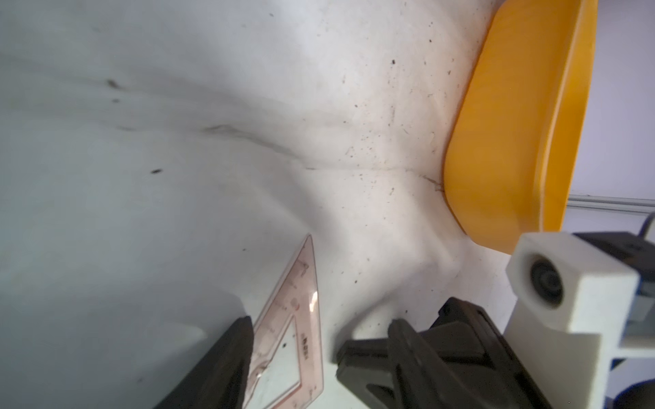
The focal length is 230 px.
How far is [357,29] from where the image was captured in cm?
10.8

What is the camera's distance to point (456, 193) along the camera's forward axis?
181mm

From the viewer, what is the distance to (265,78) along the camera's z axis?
0.08 metres

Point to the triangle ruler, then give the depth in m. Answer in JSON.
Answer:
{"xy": [290, 339], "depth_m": 0.106}

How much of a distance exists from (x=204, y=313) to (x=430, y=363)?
77 millimetres

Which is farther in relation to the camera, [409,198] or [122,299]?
[409,198]

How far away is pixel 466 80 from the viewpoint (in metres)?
0.18

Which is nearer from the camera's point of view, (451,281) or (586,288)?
(586,288)

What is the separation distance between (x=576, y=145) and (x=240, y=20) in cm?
36.7

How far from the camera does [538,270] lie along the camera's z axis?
10.2 centimetres

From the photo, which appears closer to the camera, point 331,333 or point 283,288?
point 283,288

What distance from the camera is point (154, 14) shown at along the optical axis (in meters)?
0.06

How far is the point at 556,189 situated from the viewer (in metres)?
0.25

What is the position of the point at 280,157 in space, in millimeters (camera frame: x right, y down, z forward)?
(-17, -17, 92)

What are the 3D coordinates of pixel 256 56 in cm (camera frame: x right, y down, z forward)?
(-2.4, -4.8, 8.1)

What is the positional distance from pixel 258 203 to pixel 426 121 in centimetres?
12.6

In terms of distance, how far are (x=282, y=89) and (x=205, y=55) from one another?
27mm

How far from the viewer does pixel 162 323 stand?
0.07 meters
